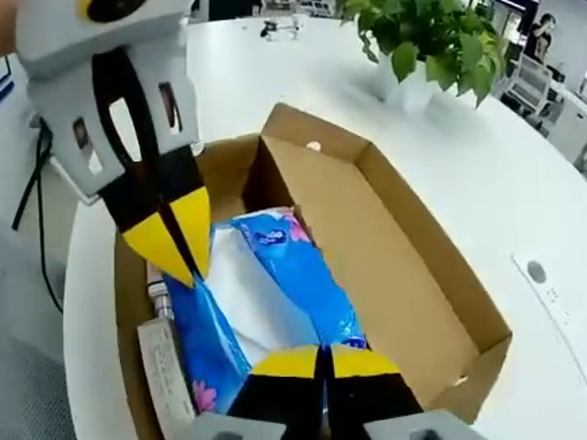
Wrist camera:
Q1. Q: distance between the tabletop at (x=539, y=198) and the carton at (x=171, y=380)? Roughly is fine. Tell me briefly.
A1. distance from the tabletop at (x=539, y=198) to the carton at (x=171, y=380) is roughly 25 inches

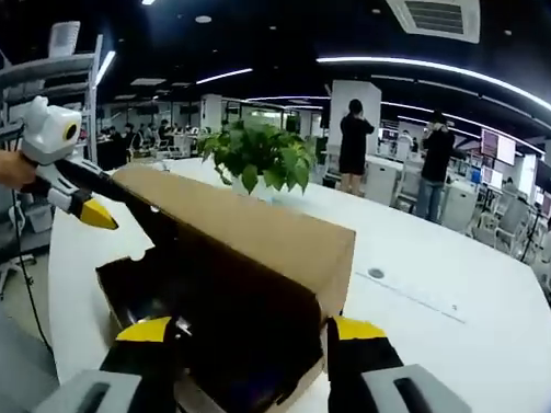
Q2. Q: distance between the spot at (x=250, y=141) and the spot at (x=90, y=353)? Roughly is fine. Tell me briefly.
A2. distance from the spot at (x=250, y=141) to the spot at (x=90, y=353) is roughly 24 inches

